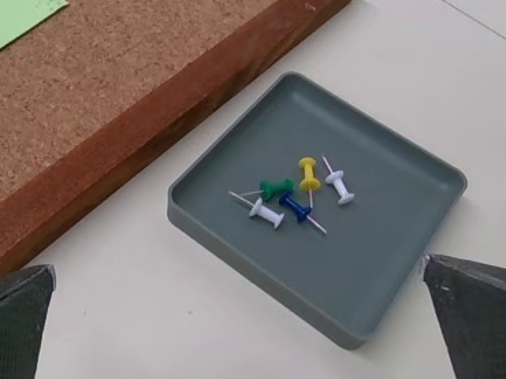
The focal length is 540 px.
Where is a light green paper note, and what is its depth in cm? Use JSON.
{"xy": [11, 3], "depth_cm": 24.2}
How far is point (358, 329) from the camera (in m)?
0.190
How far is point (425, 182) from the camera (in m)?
0.225
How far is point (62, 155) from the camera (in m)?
0.205
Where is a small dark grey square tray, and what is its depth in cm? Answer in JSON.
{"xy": [339, 279], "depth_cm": 19.9}
